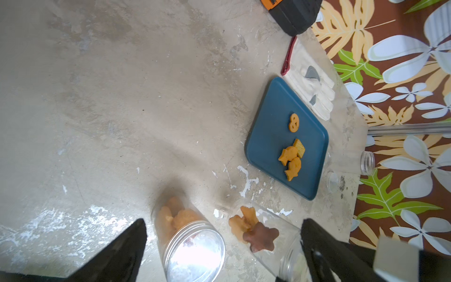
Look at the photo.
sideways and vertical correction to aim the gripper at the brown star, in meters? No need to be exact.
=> Correction is 0.06 m to the right and 0.13 m down.
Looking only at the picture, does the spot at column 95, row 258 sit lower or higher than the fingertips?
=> The spot at column 95, row 258 is lower in the picture.
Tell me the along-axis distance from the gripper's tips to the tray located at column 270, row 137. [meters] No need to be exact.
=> Approx. 0.29 m.
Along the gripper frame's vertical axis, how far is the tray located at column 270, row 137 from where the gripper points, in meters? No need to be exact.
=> In the tool frame, the vertical correction needed to align with the tray located at column 270, row 137 is 0.08 m down.
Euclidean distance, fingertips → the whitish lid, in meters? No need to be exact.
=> Estimated at 0.09 m.
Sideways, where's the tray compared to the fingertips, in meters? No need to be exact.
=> 0.11 m to the right, more or less.
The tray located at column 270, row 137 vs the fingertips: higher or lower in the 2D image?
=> In the 2D image, the tray located at column 270, row 137 appears higher than the fingertips.
